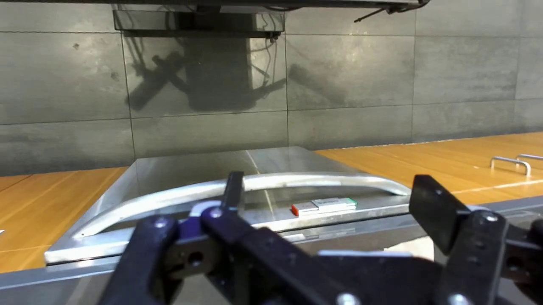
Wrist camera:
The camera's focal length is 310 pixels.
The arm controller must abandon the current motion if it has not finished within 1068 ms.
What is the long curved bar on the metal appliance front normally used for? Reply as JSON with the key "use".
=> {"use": "pulling the appliance door open"}
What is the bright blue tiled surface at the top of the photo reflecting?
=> The tiles are grey, not blue; they show a dark reflection of the equipment.
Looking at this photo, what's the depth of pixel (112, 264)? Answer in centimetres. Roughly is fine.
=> 38
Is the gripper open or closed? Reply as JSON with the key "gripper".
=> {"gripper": "open"}
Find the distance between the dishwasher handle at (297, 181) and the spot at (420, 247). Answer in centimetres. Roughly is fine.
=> 21
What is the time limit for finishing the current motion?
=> The motion must finish within 1068 ms.
